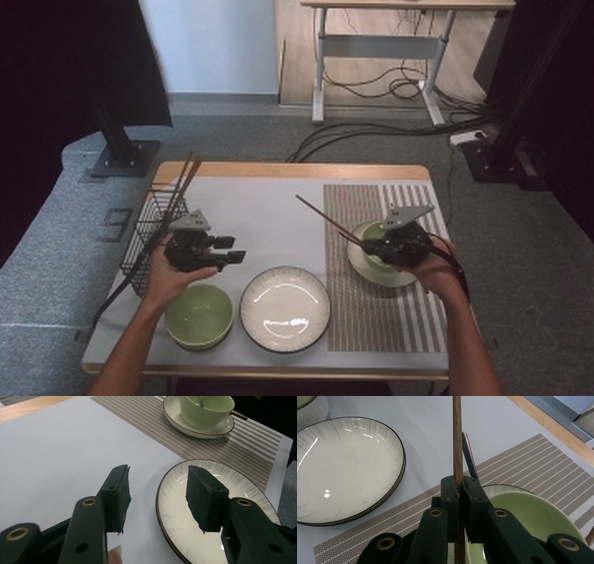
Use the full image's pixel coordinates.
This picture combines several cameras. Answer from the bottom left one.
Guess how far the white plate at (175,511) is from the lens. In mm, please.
224 mm
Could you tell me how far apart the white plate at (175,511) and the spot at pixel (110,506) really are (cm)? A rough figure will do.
16 cm
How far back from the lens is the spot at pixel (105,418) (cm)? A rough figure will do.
34 cm
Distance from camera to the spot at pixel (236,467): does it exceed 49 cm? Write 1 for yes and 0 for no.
0
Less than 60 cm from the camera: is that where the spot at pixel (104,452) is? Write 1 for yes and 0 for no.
1
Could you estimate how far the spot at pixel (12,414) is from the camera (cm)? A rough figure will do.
33 cm
